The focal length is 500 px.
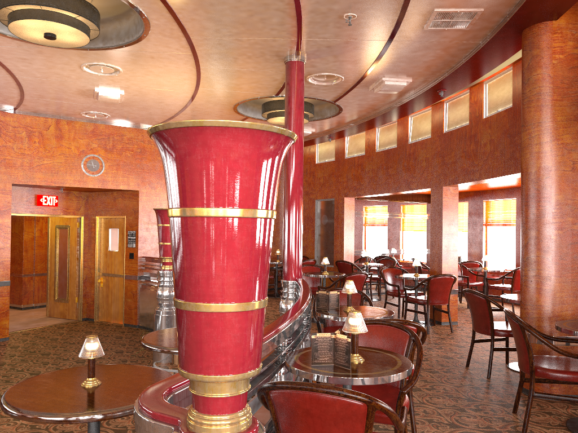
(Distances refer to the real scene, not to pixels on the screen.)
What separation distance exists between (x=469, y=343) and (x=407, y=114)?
11.3 ft

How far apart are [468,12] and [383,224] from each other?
23.0ft

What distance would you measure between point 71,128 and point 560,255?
743cm

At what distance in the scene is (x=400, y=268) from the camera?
809cm

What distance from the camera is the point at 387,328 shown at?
3.11 meters

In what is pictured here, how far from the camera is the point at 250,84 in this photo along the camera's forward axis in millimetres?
6318

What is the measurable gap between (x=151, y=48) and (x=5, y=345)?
5.17 meters

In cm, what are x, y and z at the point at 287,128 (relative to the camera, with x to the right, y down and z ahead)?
(-2, -100, 525)

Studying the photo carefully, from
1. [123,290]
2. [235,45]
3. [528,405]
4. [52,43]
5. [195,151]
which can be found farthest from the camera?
[123,290]

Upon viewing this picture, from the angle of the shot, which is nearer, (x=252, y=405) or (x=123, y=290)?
(x=252, y=405)

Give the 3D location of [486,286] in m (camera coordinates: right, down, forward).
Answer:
(3.56, 1.14, 9.04)

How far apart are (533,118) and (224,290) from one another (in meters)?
3.93

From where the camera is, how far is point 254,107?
812 cm

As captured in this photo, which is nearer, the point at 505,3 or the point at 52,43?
the point at 505,3

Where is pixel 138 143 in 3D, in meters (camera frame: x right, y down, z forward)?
(-2.68, -1.43, 8.93)

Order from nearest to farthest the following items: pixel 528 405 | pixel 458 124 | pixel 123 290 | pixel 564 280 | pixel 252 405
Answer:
pixel 252 405 → pixel 528 405 → pixel 564 280 → pixel 458 124 → pixel 123 290

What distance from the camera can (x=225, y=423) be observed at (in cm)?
123

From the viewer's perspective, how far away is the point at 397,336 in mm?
3063

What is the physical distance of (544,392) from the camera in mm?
4155

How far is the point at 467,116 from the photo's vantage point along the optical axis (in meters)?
6.89

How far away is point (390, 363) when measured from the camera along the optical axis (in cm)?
248

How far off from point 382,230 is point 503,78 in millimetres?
5217

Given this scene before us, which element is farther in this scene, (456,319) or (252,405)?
(456,319)
